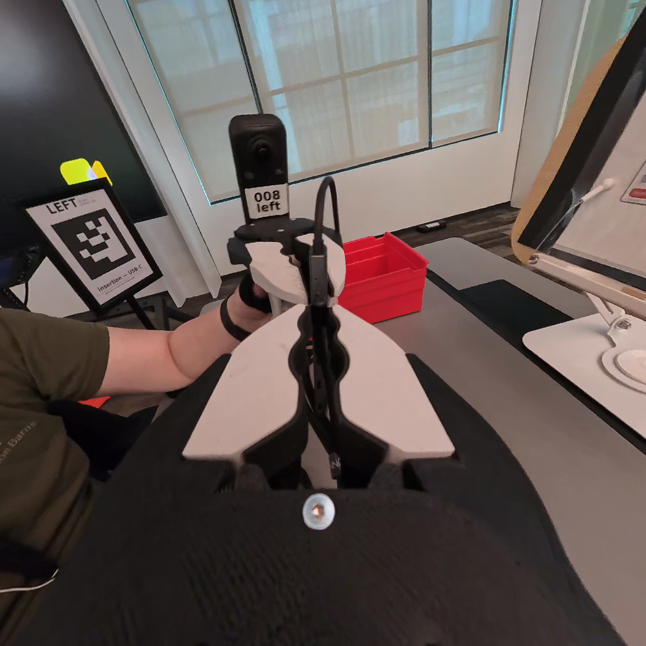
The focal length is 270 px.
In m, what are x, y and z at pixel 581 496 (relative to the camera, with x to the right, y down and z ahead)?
(0.236, 0.158, 0.247)

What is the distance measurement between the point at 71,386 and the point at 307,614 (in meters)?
0.47

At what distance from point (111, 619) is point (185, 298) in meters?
3.10

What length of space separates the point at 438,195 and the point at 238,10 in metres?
2.29

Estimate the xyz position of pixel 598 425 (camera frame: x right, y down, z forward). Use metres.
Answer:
(0.298, 0.111, 0.293)

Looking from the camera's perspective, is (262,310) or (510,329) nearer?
(262,310)

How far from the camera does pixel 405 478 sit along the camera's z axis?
0.203 ft

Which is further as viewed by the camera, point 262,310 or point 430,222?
point 430,222

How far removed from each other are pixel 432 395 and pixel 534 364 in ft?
1.30

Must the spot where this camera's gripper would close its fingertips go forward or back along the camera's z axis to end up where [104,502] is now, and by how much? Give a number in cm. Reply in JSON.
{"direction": "back", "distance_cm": 9.0}

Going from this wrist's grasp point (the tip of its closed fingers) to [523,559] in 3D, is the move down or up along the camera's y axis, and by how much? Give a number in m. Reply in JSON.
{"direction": "down", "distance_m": 0.048}

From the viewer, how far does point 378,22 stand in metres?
2.20

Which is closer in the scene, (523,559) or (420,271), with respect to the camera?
(523,559)

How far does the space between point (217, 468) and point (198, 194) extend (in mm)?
3007

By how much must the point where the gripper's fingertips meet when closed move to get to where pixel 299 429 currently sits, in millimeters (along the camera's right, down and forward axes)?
(-5, 35, -73)

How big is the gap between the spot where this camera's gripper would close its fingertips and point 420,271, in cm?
37.3

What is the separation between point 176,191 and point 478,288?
104.56 inches

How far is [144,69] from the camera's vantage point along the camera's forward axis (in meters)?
2.07

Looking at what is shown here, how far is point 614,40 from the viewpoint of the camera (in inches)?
83.95

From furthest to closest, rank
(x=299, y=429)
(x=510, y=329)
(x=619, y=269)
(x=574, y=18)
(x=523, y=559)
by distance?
(x=574, y=18)
(x=510, y=329)
(x=619, y=269)
(x=299, y=429)
(x=523, y=559)

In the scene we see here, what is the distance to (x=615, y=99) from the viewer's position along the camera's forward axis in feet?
0.89

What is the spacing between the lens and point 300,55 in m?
2.22

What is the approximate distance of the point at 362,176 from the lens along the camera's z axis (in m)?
2.70

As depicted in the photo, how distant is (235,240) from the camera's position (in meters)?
0.23

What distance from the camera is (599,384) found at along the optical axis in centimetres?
32.8

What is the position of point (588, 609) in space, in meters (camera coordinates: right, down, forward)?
(0.041, 0.045, 0.042)

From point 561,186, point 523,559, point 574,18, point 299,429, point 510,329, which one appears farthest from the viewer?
point 574,18
